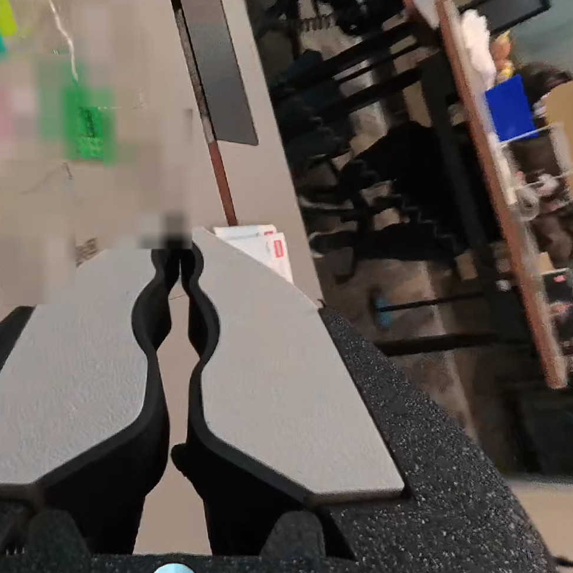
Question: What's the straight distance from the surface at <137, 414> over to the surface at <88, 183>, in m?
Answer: 0.094 meters

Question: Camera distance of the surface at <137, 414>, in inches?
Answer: 2.8 inches

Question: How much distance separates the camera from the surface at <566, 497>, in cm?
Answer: 382.8 centimeters

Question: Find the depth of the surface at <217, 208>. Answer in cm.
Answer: 49.5 centimeters

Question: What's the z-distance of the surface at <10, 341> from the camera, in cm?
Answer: 7.7 centimeters

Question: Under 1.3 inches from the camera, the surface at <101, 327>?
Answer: no

